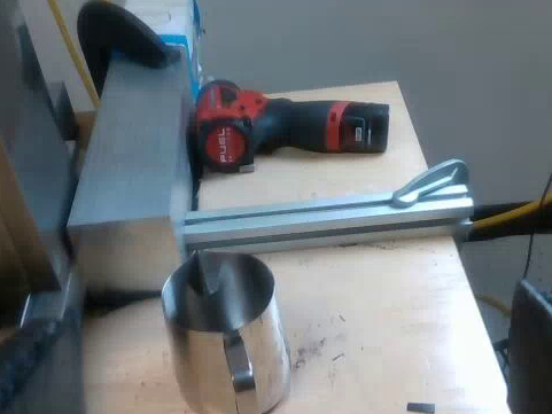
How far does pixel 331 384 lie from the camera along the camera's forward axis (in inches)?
19.05

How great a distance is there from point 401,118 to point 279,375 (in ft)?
1.22

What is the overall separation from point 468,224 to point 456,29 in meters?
0.65

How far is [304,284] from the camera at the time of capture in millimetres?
564

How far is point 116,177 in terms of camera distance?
571 mm

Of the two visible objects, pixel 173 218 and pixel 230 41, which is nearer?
pixel 173 218

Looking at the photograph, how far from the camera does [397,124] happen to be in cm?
73.1

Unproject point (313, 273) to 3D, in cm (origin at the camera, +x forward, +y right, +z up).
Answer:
(57.3, 3.1, -5.5)

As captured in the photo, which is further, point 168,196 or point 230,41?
point 230,41

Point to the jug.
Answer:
[220,326]

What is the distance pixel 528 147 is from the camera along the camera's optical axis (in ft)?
4.28

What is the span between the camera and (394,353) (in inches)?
19.68

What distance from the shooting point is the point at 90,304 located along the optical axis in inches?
22.23

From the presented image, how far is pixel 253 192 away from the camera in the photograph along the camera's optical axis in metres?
0.66

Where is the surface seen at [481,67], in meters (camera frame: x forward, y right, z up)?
(1.195, 0.349, 0.238)

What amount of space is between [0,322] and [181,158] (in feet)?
0.68

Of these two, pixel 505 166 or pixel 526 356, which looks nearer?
pixel 526 356

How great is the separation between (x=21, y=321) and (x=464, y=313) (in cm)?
31.7
